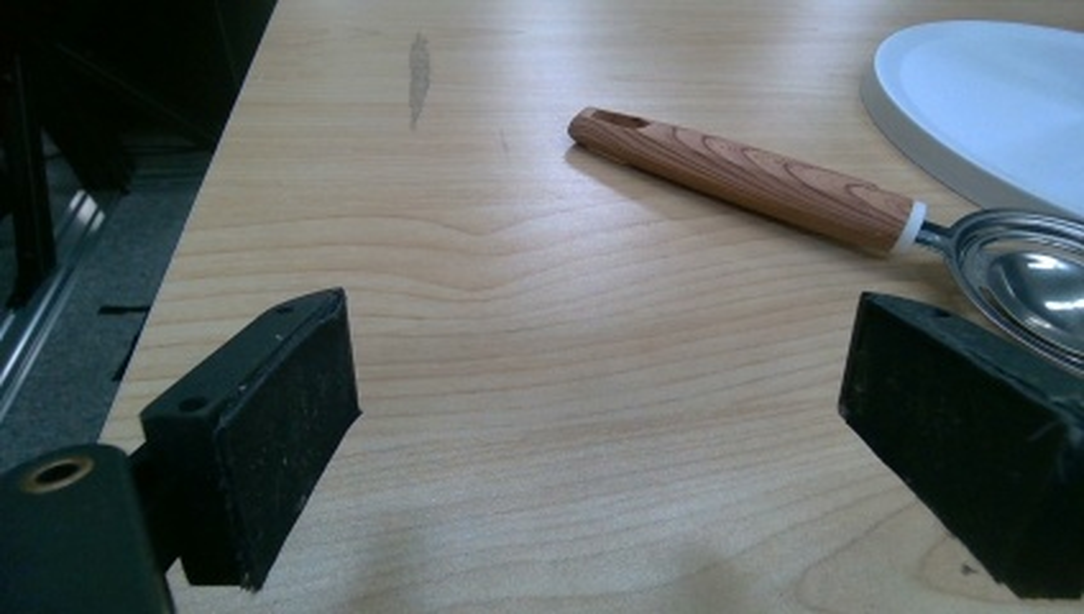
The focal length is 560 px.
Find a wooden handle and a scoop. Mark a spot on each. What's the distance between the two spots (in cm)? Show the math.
Wooden handle: at (783, 188), depth ≈ 18.0 cm
Scoop: at (1011, 249), depth ≈ 17.3 cm
Gap in the image plane ≈ 7.2 cm
Depth gap = 18.0 − 17.3 = 0.7 cm
Straight-line distance = √(gap in the image plane² + depth gap²) = √(7.2² + 0.7²) = 7.2 cm
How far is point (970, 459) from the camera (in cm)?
7.2
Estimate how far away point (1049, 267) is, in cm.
16.7
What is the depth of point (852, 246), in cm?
18.6
